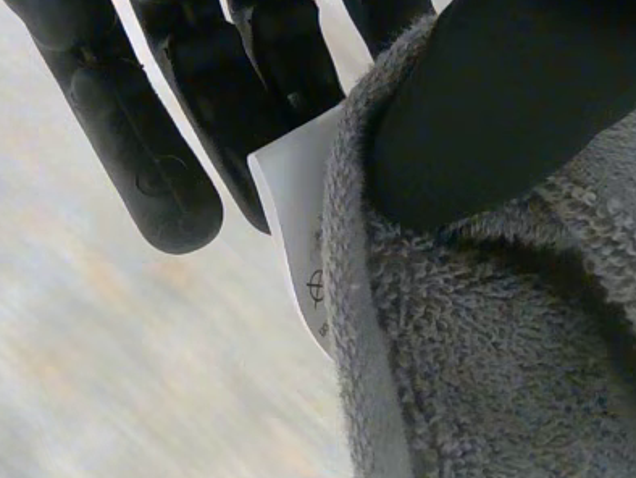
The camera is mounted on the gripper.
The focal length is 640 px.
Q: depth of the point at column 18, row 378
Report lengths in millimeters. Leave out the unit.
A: 585
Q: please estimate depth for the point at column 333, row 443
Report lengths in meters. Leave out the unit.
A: 0.590
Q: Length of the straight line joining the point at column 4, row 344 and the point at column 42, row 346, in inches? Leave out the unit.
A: 1.3
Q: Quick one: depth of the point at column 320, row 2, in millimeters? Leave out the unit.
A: 659
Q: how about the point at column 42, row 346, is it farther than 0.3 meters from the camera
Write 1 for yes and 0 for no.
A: 1
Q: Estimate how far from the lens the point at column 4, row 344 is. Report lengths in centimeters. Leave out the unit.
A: 58.9
